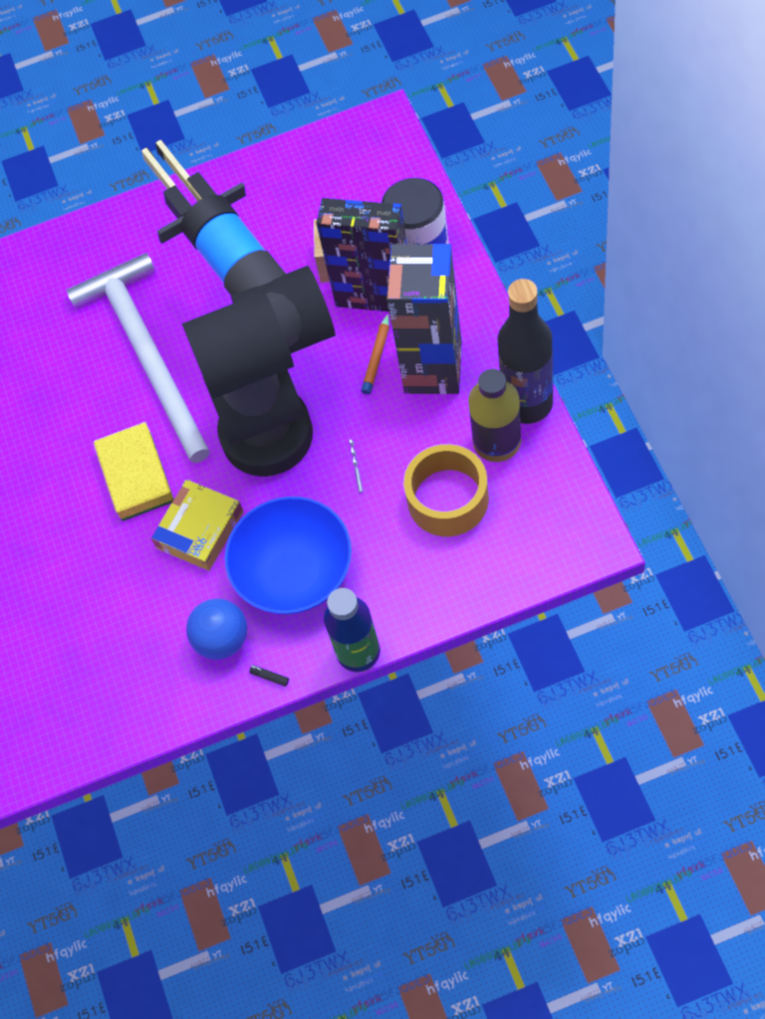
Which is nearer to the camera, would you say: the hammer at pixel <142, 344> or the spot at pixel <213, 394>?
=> spot at pixel <213, 394>
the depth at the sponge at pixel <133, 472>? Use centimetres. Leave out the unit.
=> 186
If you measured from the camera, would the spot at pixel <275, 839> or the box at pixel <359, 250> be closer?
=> box at pixel <359, 250>
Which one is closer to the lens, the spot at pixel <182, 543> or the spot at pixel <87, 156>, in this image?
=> spot at pixel <182, 543>
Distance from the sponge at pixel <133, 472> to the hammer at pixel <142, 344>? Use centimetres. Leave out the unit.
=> 17
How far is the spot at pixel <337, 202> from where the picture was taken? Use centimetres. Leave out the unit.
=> 181
